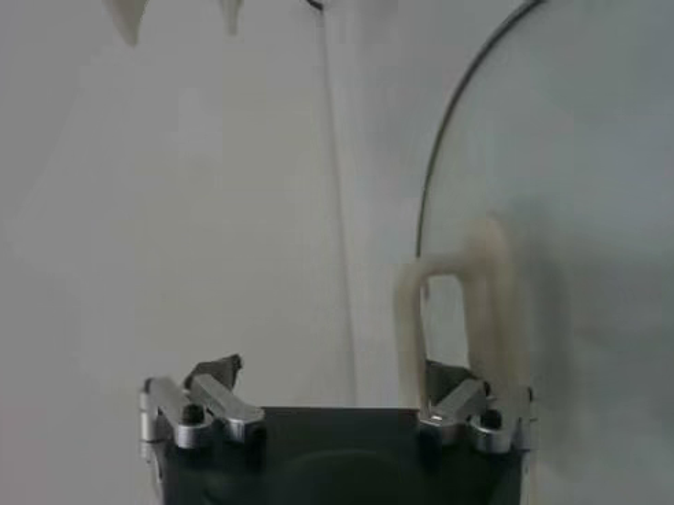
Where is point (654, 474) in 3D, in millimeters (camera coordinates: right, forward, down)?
(114, 168, 80)

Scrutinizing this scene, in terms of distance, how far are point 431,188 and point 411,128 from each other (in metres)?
0.053

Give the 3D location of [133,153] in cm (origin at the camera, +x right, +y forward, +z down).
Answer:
(-25.6, 55.5, -12.5)

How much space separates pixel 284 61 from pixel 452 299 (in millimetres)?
415

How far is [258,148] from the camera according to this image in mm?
572

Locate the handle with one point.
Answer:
(475, 297)

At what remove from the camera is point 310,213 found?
1.897 ft

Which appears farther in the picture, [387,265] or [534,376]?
[387,265]

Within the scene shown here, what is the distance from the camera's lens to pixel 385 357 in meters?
0.457

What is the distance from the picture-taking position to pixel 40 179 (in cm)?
54.0

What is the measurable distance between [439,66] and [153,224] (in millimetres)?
410

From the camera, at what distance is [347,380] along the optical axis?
58.3cm

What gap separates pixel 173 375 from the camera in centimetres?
55.7

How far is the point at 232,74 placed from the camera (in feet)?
1.871

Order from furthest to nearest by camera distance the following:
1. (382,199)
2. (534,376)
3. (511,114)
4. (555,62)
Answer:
(382,199)
(534,376)
(511,114)
(555,62)

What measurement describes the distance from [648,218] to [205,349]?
19.86 inches

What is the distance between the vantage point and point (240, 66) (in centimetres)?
57.2

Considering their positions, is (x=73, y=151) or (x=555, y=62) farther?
(x=73, y=151)
